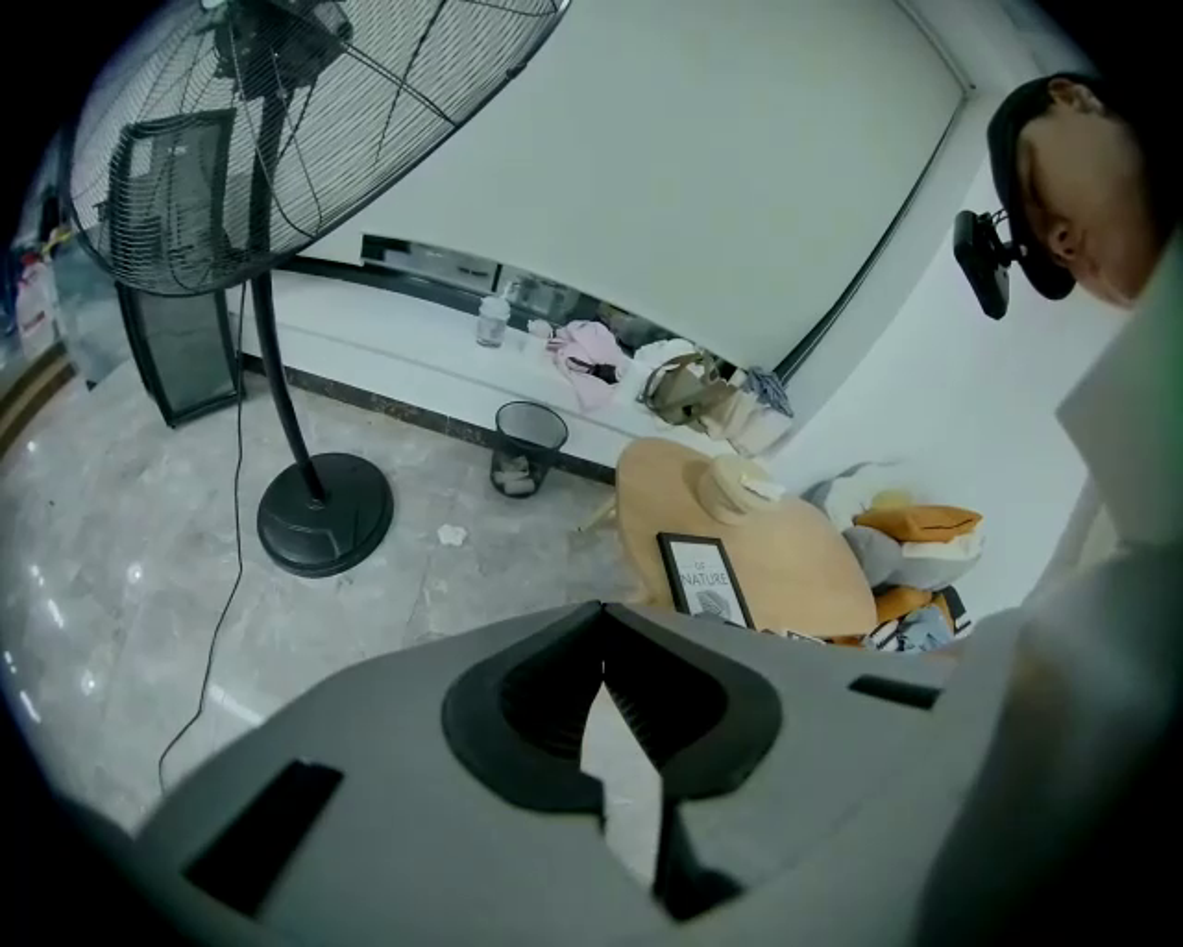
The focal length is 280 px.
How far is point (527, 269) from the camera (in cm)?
77.0
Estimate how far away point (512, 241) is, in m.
0.70
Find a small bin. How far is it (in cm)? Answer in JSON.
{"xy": [531, 435], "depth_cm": 94.8}
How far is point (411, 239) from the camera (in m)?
0.64
